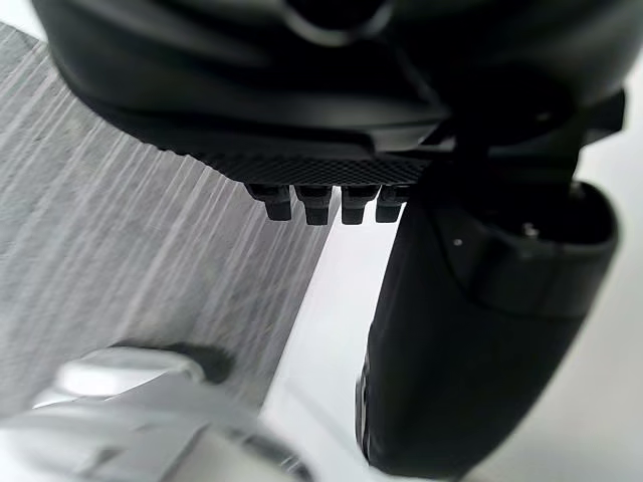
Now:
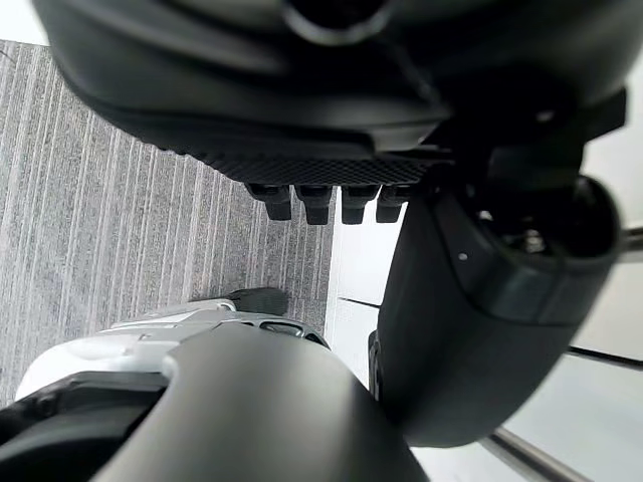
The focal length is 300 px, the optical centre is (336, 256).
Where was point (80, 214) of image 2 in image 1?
[38, 218]
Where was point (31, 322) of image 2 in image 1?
out of view
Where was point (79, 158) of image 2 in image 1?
[64, 165]
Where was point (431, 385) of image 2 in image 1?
on the gripper
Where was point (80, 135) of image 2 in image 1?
[75, 144]
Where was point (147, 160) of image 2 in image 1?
[135, 185]
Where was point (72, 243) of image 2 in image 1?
[18, 245]
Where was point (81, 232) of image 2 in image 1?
[31, 237]
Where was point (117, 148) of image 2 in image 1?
[108, 165]
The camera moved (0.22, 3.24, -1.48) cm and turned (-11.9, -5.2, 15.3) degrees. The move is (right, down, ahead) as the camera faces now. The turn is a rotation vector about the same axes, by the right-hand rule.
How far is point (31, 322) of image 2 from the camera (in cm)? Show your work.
Match in image 1: out of view, so can't triangulate
Depth by eye ≈ 51.5 cm
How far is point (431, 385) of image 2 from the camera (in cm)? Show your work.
Match in image 1: it moves with the camera, so can't triangulate
Depth by eye ≈ 6.6 cm
